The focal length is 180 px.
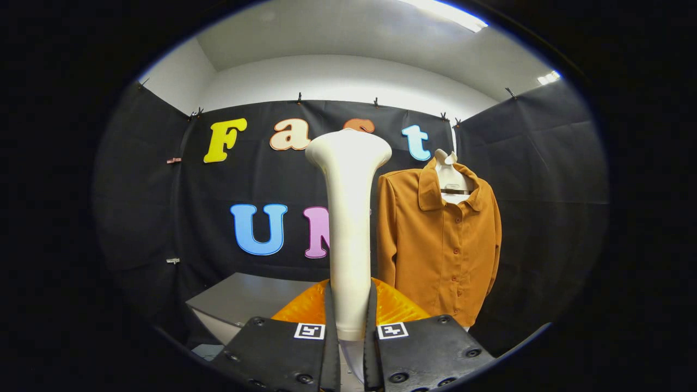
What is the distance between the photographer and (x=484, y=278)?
1.342ft

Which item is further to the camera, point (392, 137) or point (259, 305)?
point (392, 137)

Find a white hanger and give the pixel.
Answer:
(449, 174)

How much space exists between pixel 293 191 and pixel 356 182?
833mm

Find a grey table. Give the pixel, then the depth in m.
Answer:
(245,299), 0.364 m

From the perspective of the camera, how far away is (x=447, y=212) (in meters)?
0.430

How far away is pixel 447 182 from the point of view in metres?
0.459

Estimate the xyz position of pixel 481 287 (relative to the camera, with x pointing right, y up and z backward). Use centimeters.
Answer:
(42.0, -31.6, -40.2)

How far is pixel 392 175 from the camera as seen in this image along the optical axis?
46.1 cm

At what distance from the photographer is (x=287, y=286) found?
0.493m

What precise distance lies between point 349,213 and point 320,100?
1.150 metres

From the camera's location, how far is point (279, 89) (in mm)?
936

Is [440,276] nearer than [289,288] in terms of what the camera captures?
Yes

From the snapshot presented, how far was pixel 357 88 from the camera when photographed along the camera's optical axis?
104.7 cm

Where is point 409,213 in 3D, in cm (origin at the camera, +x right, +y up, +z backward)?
(14.1, -3.0, -42.8)

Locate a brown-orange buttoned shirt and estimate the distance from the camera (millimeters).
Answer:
(442, 245), 421 millimeters

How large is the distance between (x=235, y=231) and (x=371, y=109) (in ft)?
3.922

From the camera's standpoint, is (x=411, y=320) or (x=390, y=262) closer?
(x=411, y=320)

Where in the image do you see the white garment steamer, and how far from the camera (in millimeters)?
(349, 217), 121 millimeters

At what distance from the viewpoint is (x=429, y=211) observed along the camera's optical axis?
43.2cm

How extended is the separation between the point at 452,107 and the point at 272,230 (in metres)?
1.802
